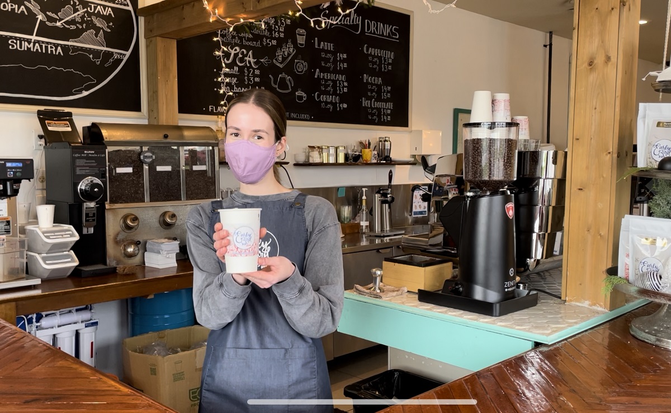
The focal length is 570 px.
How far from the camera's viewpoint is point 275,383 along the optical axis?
61.1 inches

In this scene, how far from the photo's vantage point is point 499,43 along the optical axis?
6.68m

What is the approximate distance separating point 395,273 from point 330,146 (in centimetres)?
270

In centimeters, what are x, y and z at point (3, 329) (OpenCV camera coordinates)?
(-107, 40, 184)

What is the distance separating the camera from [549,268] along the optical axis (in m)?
2.77

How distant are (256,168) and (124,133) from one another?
2059 millimetres

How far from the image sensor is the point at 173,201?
3578mm

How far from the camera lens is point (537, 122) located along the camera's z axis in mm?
7312

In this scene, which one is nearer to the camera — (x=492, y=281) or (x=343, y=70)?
(x=492, y=281)

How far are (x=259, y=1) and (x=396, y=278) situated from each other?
1.79 metres

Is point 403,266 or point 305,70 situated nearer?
point 403,266

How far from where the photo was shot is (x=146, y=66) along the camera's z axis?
12.8ft

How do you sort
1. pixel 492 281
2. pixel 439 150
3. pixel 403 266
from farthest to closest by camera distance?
pixel 439 150
pixel 403 266
pixel 492 281

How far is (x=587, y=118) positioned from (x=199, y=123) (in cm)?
290

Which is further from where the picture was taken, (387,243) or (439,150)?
(439,150)

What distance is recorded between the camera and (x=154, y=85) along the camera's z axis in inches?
151

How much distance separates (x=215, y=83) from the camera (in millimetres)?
4270

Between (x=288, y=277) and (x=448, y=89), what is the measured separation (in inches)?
203

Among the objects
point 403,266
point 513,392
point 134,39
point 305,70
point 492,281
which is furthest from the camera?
point 305,70

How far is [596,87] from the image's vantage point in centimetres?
208

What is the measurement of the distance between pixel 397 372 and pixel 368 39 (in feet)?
12.1

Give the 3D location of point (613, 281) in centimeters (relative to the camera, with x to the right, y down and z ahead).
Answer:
(90, 24, 184)

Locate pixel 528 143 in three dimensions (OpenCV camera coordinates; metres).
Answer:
(0.83, -0.27, 2.47)
